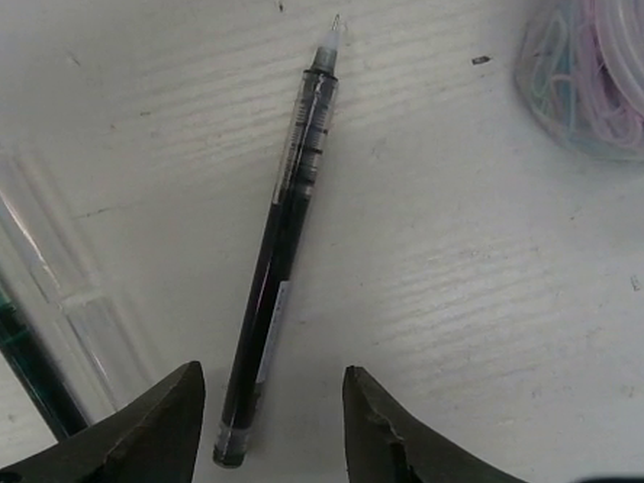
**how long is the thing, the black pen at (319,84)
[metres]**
0.124 metres

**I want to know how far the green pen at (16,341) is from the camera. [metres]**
0.158 metres

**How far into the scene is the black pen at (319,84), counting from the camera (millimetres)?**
139 millimetres

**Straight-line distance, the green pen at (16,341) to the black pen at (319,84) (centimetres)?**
10.7 centimetres

